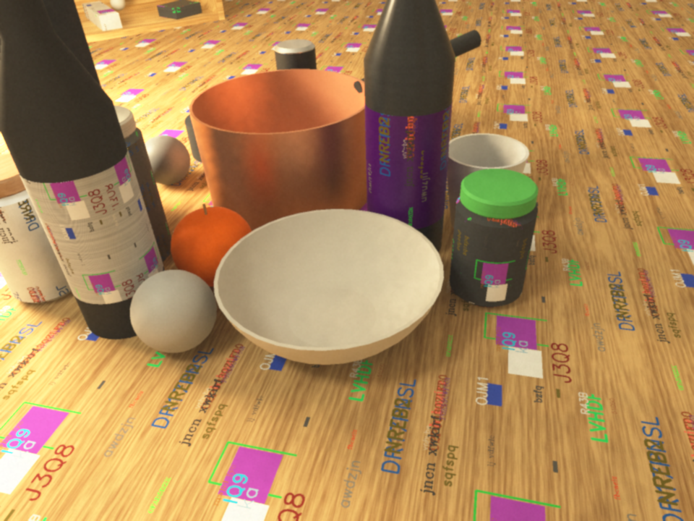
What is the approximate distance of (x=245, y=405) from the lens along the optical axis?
0.397 m

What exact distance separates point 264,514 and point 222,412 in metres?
0.087

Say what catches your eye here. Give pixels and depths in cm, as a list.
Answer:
- ball (168, 159): 64.5 cm
- pot (291, 158): 52.8 cm

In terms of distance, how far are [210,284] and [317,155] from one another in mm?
164

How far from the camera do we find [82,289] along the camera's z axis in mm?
429

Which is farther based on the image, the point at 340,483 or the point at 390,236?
the point at 390,236

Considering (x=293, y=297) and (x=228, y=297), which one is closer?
(x=228, y=297)

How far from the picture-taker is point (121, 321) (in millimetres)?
449

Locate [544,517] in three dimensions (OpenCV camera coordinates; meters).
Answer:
(0.118, 0.153, 0.320)

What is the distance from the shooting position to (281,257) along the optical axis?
0.499 metres

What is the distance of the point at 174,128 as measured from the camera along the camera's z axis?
83.4cm

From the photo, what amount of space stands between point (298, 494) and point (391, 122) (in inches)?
11.43

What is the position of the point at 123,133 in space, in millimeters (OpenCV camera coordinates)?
(-192, -109, 463)

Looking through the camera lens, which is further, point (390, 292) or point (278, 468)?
point (390, 292)

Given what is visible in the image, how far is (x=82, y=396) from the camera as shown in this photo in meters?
0.411

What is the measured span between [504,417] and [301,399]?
0.146 meters

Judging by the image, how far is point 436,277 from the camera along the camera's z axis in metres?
0.429

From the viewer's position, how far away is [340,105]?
0.671m
